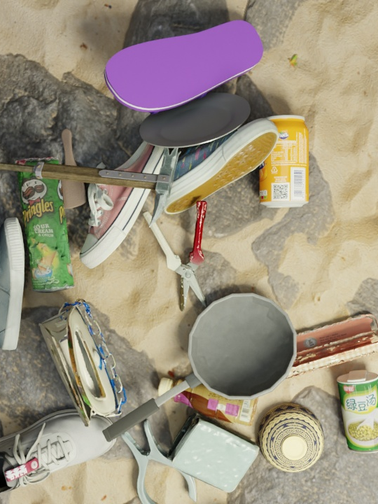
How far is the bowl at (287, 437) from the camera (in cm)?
106.9
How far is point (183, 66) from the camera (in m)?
1.009
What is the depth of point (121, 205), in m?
1.009
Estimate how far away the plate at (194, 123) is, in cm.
101.6
